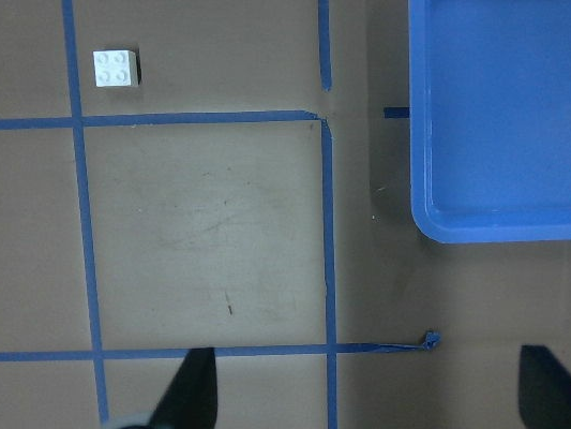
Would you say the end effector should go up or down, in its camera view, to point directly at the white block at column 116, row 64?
Up.
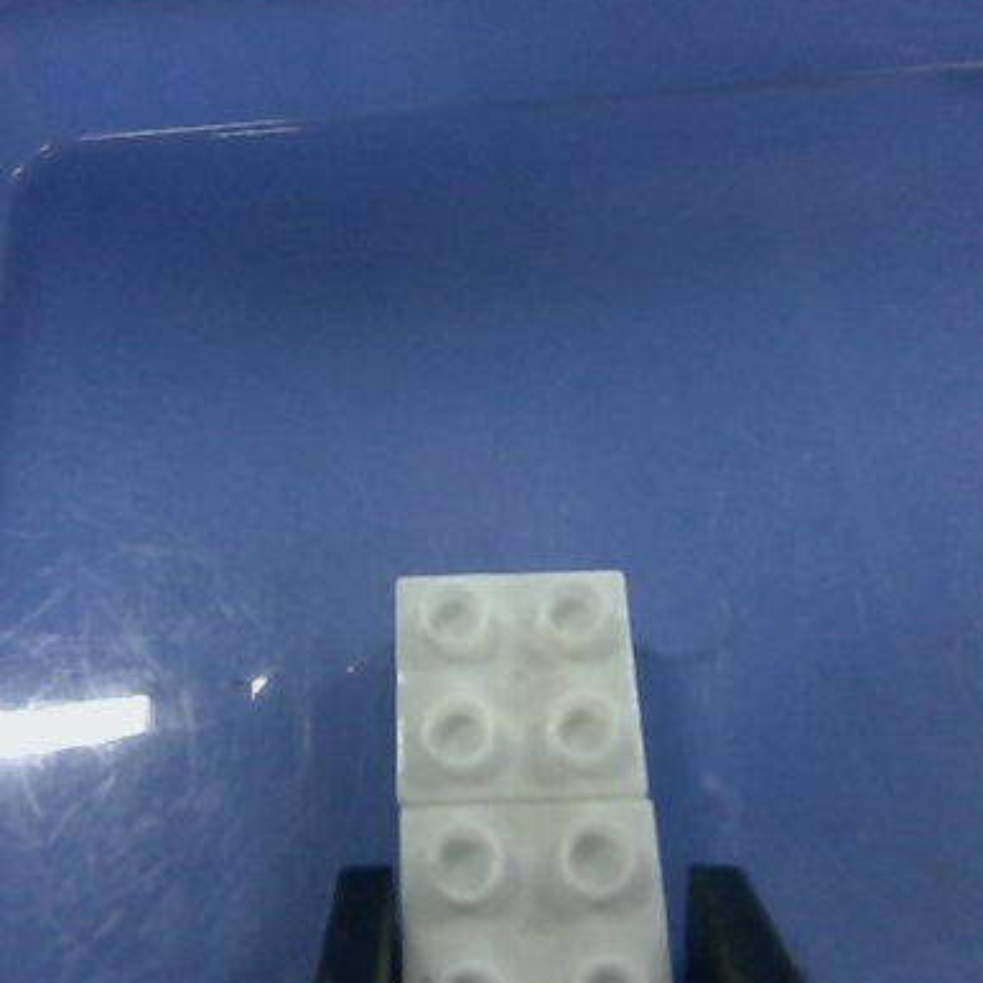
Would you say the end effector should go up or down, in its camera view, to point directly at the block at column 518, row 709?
Up.
